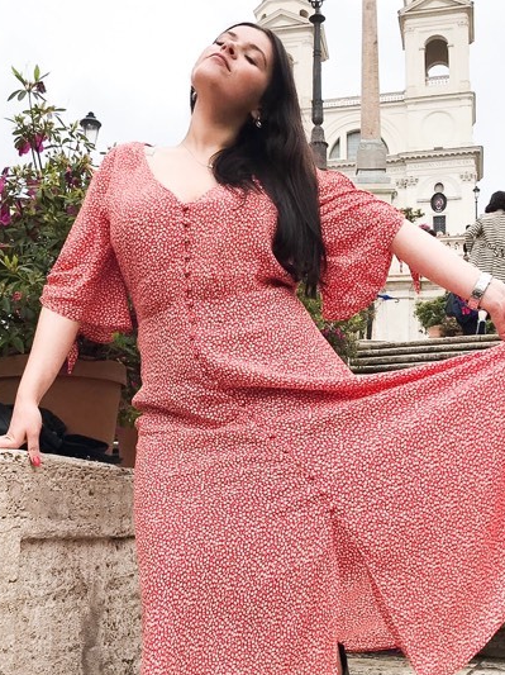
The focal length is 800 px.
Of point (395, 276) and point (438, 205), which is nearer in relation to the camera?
point (395, 276)

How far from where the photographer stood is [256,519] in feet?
5.53

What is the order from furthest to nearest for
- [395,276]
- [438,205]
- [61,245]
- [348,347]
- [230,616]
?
[438,205] > [395,276] > [348,347] > [61,245] > [230,616]

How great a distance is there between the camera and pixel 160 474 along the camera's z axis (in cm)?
177

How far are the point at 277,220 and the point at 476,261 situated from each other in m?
7.64

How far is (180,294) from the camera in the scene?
6.19ft

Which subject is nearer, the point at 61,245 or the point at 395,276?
the point at 61,245

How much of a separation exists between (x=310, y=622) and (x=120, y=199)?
108cm

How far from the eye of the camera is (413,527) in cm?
176

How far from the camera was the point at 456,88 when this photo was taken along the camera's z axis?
46640mm

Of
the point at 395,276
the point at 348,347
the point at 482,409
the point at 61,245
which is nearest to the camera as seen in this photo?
the point at 482,409

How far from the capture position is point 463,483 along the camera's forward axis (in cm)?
182

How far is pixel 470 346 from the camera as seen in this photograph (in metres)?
7.33

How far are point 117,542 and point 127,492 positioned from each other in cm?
14

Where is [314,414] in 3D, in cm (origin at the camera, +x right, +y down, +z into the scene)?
(14, 18, 183)

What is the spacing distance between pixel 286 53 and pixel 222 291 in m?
0.73

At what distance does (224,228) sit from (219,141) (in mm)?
367

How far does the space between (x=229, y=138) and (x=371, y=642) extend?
1.34m

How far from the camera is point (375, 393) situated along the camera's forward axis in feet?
6.38

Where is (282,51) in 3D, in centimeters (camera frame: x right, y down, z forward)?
(8, -76, 220)

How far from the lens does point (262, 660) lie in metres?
1.60

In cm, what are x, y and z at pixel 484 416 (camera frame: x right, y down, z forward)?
(55, 19, 189)

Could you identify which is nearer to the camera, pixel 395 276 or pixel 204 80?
pixel 204 80
